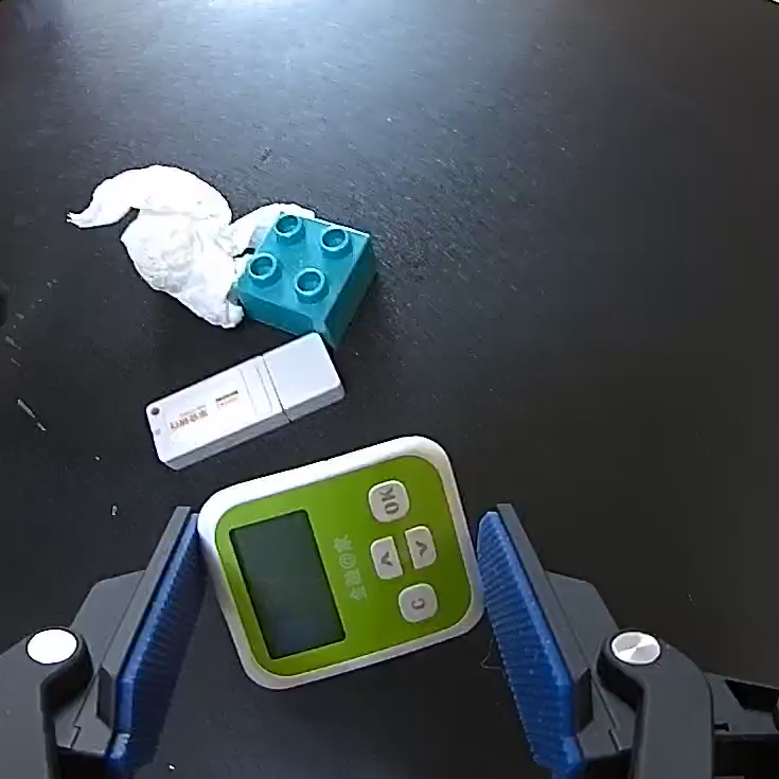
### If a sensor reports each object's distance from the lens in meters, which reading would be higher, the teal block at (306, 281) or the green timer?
The teal block.

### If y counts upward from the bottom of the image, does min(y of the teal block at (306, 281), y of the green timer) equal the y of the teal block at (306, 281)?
No.

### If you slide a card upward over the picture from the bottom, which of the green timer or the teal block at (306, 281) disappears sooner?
The green timer.

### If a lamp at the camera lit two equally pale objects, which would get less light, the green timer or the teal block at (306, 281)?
The teal block.

